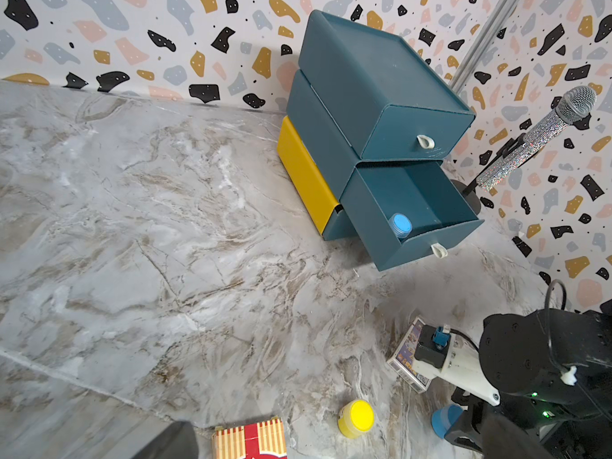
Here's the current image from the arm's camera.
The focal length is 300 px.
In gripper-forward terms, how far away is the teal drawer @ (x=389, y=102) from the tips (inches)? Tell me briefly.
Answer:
Approx. 12.2 inches.
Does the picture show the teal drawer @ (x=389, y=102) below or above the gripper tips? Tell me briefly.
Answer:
The teal drawer @ (x=389, y=102) appears above the gripper tips in the picture.
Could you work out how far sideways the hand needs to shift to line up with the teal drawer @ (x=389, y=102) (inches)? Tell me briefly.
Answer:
About 2.2 inches to the right.
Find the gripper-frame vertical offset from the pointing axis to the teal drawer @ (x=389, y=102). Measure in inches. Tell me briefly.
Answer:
3.3 inches up in the wrist view.
